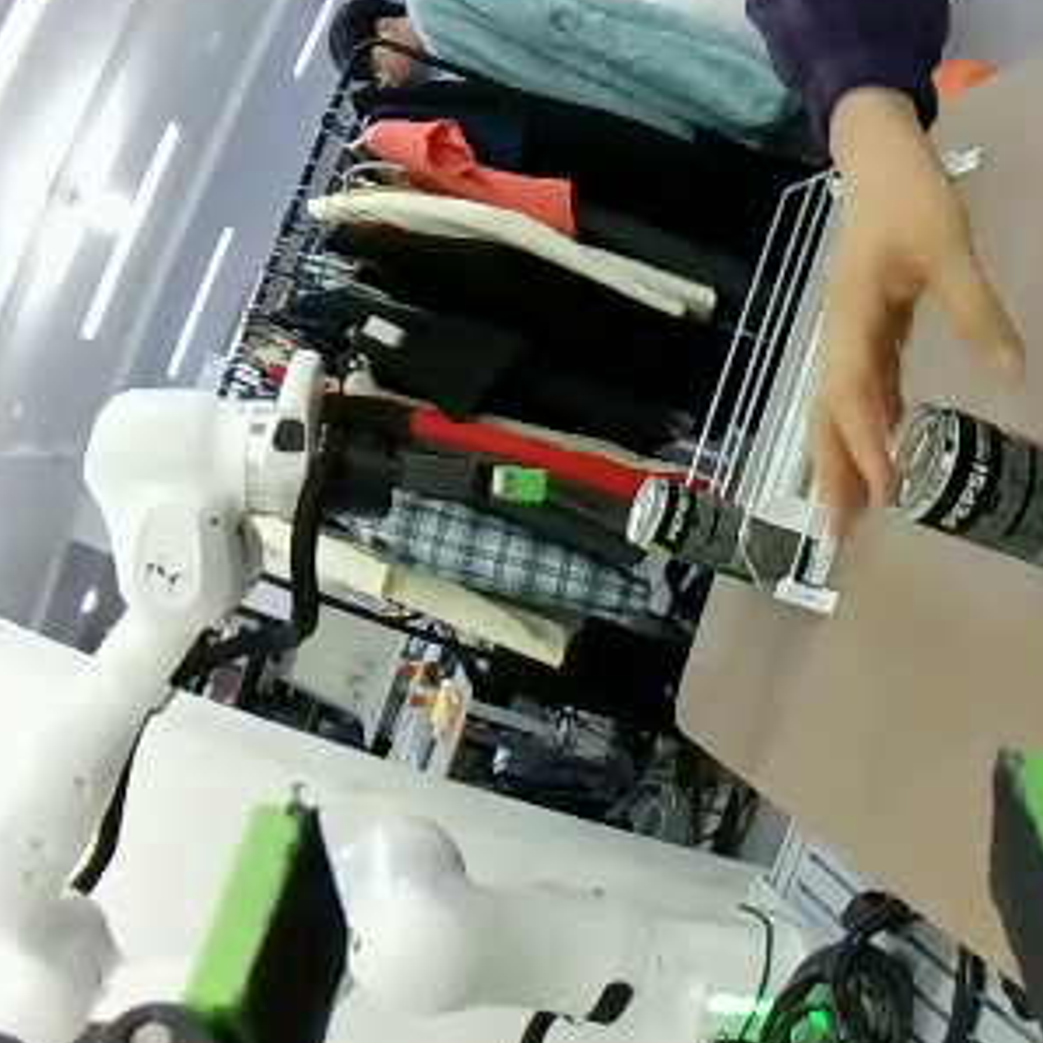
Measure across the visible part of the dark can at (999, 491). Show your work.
Physical size ~ 5.1 cm
Opposite edges: (982, 542), (1019, 436)
Apparent size = sqrt((1019 - 982)**2 + (542 - 436)**2) = 112 px
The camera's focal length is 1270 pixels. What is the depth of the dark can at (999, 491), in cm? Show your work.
Distance = focal length * physical size / apparent size = 1270 * 5.1 / 112 = 57.8 cm
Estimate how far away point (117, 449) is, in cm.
85.2
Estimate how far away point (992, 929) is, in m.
0.586
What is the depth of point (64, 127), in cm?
371.3
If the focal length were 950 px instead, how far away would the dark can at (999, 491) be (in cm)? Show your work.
Distance = focal length * physical size / apparent size = 950 * 5.1 / 112 = 43.3 cm
